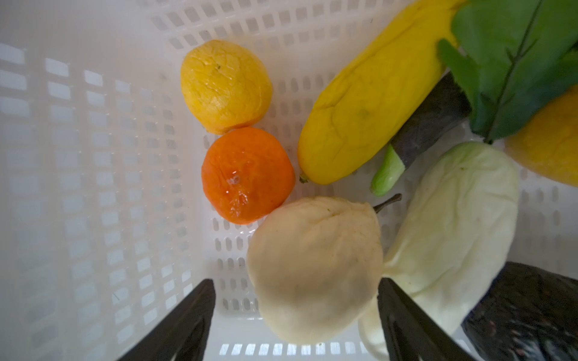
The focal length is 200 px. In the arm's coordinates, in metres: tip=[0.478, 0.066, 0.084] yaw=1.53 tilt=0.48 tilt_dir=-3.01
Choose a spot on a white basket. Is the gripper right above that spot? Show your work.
White basket: at (115, 233)
Spot straight below the gripper: (294, 290)
Error right in the picture: about -0.100 m
Error up in the picture: about 0.020 m
Picture right, in the arm's axes = (cos(yaw), sin(yaw)) = (cos(1.53), sin(1.53)) = (0.041, 0.999)
Picture up, in the arm's axes = (-sin(yaw), cos(yaw)) = (-0.999, 0.041)
Move = error right * picture right + error up * picture up = -0.100 * (0.041, 0.999) + 0.020 * (-0.999, 0.041) = (-0.024, -0.099) m
Target = tip + move = (0.478, 0.066) + (-0.024, -0.099) = (0.454, -0.033) m
Length of the move = sqrt((-0.024)^2 + (-0.099)^2) = 0.102 m
Lined up (within 0.02 m)? 0.102 >= 0.02, so no
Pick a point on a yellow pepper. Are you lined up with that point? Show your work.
Yellow pepper: at (374, 94)
Spot straight below the gripper: (294, 290)
Error right in the picture: about 0.040 m
Error up in the picture: about 0.089 m
Picture right, in the arm's axes = (cos(yaw), sin(yaw)) = (cos(1.53), sin(1.53)) = (0.041, 0.999)
Picture up, in the arm's axes = (-sin(yaw), cos(yaw)) = (-0.999, 0.041)
Move = error right * picture right + error up * picture up = 0.040 * (0.041, 0.999) + 0.089 * (-0.999, 0.041) = (-0.087, 0.044) m
Target = tip + move = (0.478, 0.066) + (-0.087, 0.044) = (0.391, 0.110) m
Length of the move = sqrt((-0.087)^2 + 0.044^2) = 0.097 m
Lined up (within 0.02 m)? 0.097 >= 0.02, so no
